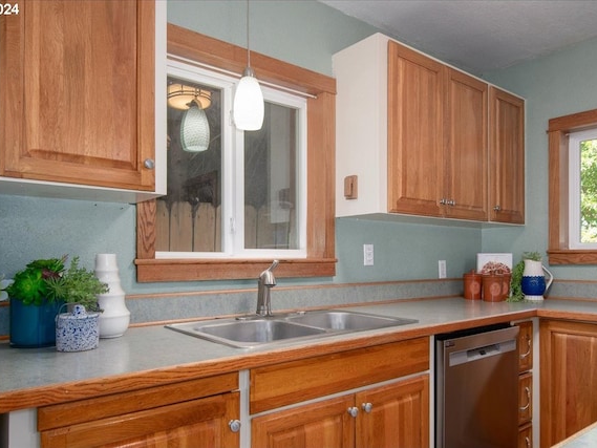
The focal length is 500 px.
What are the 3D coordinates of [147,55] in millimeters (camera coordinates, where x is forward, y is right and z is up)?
(1624, -487, 545)

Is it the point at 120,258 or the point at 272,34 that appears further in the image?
the point at 272,34

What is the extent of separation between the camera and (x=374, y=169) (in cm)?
240

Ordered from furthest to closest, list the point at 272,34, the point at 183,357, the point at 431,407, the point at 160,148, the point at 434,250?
the point at 434,250 → the point at 272,34 → the point at 431,407 → the point at 160,148 → the point at 183,357

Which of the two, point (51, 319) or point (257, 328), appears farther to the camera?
point (257, 328)

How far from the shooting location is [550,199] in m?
3.15

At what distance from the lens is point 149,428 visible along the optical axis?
1.26 metres

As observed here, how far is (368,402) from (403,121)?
1.35 metres

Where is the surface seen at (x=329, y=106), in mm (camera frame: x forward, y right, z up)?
(2603, 164, 611)

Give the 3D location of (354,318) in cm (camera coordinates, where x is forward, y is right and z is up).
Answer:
(232, 26, -44)

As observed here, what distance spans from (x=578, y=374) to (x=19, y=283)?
7.97 ft

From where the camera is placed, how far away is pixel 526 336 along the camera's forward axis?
2511 mm

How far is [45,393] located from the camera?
1.09 m

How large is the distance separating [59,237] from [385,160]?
1.44m

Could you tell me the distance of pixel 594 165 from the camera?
309 cm

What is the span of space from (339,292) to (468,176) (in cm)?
99

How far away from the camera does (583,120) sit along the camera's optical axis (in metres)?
3.00

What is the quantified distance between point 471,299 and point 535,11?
65.0 inches

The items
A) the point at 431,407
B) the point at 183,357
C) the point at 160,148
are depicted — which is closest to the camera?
the point at 183,357

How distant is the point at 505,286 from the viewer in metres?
2.98

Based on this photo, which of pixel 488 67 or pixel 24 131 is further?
pixel 488 67

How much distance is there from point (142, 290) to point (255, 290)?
1.73 ft

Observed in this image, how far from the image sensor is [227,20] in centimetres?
225
